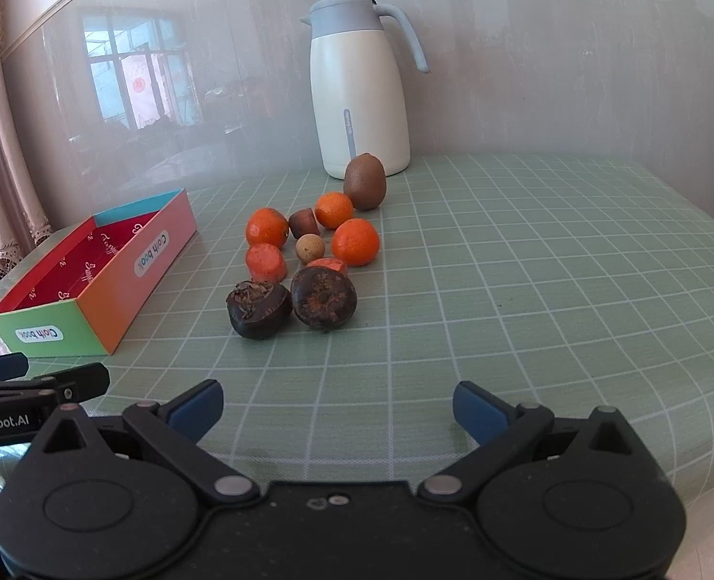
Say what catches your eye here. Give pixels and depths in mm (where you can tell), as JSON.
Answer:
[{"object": "fruits", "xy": [310, 257]}, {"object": "box", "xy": [124, 281], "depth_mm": 259}]

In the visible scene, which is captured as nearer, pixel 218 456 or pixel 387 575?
pixel 387 575

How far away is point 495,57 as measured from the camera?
17.92 inches

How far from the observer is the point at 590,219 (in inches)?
12.35

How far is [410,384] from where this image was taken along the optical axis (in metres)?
0.181

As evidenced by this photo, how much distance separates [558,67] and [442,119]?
0.242m

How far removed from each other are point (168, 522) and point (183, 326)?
0.237m

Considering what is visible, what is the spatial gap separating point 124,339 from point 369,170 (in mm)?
284

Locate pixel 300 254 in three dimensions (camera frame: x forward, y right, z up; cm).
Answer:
(29.3, -4.7, 2.9)

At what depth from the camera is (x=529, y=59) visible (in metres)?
0.447

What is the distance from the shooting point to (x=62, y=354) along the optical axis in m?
0.228

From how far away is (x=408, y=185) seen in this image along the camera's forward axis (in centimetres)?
43.3

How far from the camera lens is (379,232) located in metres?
0.335

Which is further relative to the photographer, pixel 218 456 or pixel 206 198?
pixel 206 198

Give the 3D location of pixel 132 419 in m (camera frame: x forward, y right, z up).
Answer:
(0.070, -0.054, -0.031)

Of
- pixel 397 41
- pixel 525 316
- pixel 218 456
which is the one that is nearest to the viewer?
pixel 218 456

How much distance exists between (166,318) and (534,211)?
0.373 metres

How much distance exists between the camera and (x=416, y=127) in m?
0.535
